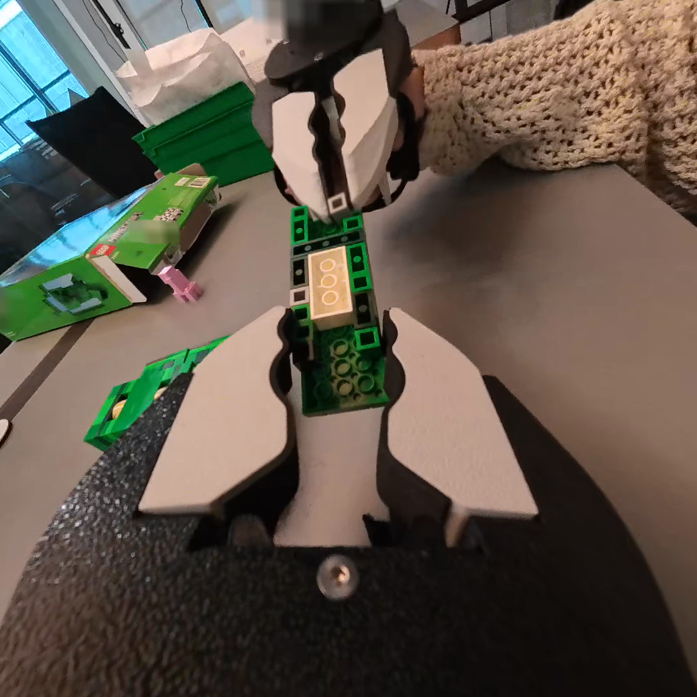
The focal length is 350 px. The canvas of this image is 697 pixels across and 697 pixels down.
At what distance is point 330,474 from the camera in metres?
0.174

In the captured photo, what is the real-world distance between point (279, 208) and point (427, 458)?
0.445 meters

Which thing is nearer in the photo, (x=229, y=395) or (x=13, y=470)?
(x=229, y=395)

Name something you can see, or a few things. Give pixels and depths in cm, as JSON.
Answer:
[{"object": "green lego box", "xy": [101, 263], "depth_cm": 36.1}, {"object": "white bag", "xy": [185, 66], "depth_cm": 46.6}, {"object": "long green lego assembly", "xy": [361, 281], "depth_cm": 13.4}, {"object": "grey table", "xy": [547, 325], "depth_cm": 18.5}, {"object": "knitted sleeve", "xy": [569, 93], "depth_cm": 23.3}, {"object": "white brick", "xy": [328, 285], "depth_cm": 13.3}]

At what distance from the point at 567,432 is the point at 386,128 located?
153mm

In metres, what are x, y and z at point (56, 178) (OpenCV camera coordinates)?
(-2.665, -1.547, 2.979)

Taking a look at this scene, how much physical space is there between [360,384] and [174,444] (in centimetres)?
6.6

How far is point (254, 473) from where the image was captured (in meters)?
0.068

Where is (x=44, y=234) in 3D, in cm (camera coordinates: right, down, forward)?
(-263.0, -98.2, 284.1)

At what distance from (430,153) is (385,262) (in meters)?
0.087

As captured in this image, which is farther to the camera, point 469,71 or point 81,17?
point 81,17

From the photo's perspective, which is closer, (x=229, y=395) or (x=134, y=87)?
(x=229, y=395)

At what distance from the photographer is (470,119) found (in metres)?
0.251

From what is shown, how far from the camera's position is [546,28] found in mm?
232

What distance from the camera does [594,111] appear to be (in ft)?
0.780

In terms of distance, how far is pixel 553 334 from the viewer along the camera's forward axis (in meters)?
0.180

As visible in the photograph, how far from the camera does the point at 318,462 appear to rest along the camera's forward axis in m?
0.182

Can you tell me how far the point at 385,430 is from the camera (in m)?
0.079
